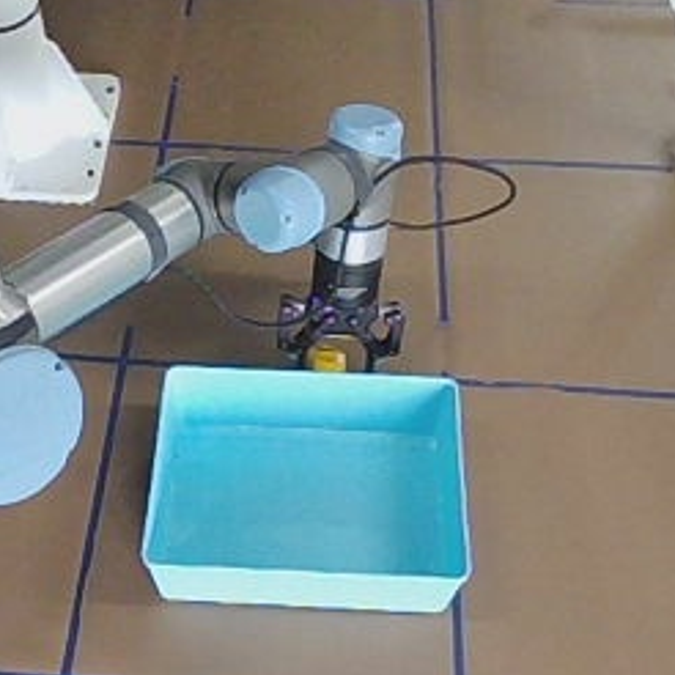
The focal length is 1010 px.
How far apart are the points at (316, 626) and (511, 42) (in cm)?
104.4
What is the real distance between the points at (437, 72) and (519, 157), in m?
0.218
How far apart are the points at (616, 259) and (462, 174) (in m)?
0.249
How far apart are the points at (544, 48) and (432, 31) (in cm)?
18.1
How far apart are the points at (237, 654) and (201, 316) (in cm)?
45.1
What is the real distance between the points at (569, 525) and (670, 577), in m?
0.116
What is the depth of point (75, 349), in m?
1.263
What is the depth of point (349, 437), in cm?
118.5
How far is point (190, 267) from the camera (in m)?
1.334
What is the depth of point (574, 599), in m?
1.074
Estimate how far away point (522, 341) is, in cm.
127.6
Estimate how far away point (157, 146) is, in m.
1.476
